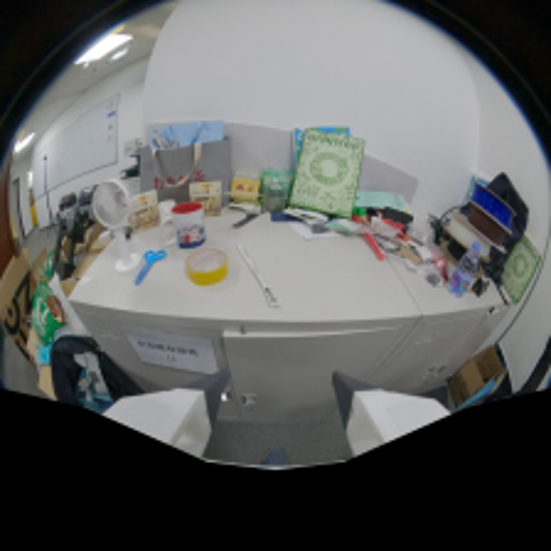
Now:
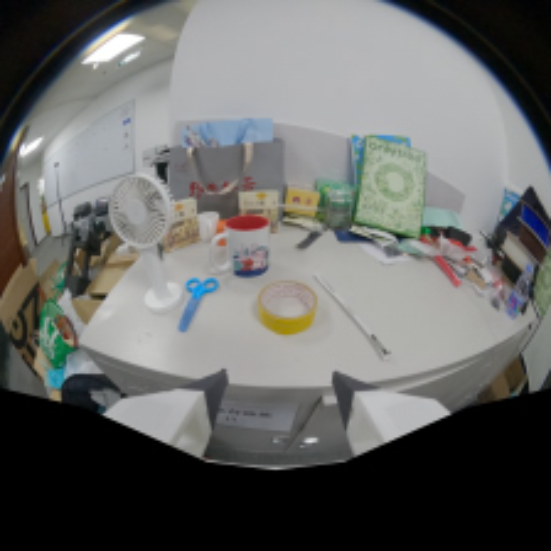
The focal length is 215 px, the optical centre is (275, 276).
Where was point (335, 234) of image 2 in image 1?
[271, 216]
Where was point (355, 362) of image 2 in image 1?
[247, 306]
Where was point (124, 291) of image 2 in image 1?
[101, 262]
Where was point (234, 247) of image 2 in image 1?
[176, 225]
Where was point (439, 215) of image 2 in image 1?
[381, 197]
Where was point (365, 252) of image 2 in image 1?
[292, 229]
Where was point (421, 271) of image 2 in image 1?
[343, 245]
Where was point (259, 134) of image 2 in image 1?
[211, 134]
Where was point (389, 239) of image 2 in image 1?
[318, 219]
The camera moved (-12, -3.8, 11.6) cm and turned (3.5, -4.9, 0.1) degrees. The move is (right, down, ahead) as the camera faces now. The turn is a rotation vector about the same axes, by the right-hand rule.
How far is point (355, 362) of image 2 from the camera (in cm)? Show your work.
Match in image 1: (247, 306)
Lens distortion: too large to triangulate
Estimated depth ~ 25.0 cm
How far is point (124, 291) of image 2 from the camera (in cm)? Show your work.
Match in image 1: (101, 262)
Lens distortion: too large to triangulate
Estimated depth ~ 35.2 cm
